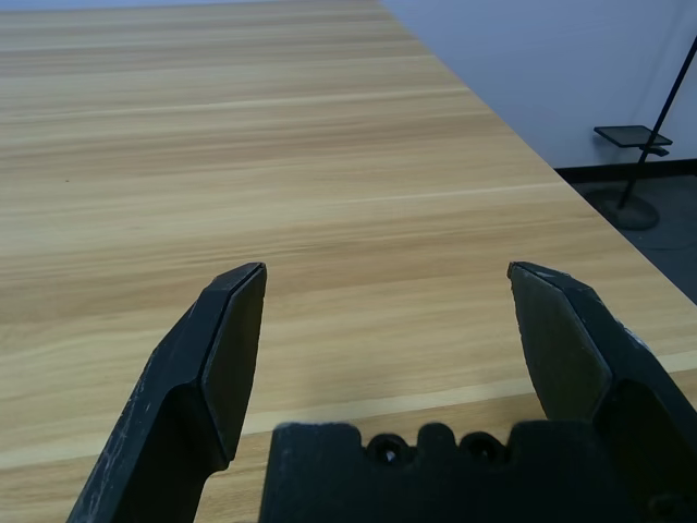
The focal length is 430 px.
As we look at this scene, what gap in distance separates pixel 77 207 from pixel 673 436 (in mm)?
337

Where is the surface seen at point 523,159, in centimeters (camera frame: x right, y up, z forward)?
(15.1, 8.5, 35.5)

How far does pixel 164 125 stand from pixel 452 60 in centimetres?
113.4

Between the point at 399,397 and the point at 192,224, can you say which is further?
the point at 192,224

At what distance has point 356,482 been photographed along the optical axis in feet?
0.188

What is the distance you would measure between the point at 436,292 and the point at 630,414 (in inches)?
6.14

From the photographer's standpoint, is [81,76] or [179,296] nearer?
[179,296]

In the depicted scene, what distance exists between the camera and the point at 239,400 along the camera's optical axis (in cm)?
9.6

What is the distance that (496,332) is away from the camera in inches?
8.28

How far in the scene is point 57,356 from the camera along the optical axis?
0.199m

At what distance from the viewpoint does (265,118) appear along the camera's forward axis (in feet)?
1.394

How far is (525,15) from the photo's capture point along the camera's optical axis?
49.10 inches

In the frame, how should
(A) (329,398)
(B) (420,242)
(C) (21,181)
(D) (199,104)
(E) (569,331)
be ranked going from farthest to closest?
(D) (199,104), (C) (21,181), (B) (420,242), (A) (329,398), (E) (569,331)

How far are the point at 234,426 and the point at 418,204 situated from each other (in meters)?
0.235

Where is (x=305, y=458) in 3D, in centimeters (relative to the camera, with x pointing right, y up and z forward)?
(-0.5, -2.8, 6.1)

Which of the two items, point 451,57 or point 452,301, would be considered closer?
point 452,301

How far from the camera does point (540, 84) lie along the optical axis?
1.384m

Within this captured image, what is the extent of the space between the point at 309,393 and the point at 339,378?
0.049 ft

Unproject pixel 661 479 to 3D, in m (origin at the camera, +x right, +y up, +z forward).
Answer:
(0.053, -0.036, 0.070)

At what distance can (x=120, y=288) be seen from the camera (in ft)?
0.769

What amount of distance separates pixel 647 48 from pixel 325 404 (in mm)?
1710

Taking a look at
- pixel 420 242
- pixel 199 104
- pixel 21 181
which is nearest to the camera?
pixel 420 242

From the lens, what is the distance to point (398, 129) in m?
0.404
